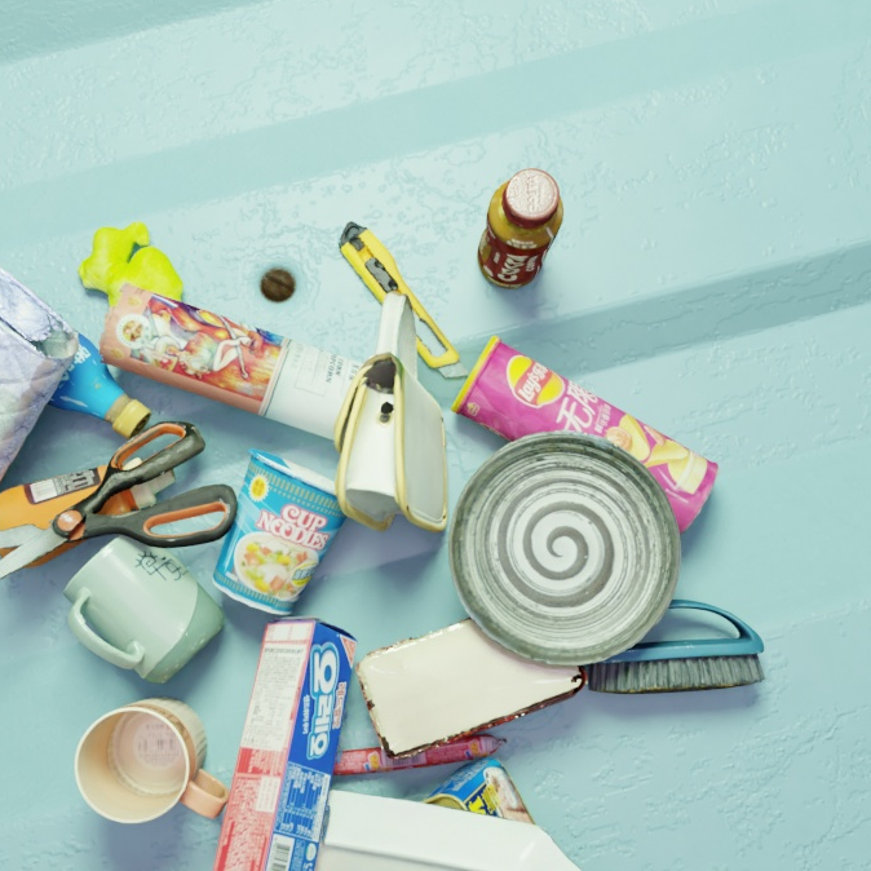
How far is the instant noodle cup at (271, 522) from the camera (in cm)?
94.6
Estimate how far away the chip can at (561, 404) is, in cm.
96.2
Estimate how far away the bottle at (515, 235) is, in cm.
93.2
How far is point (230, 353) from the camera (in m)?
0.922
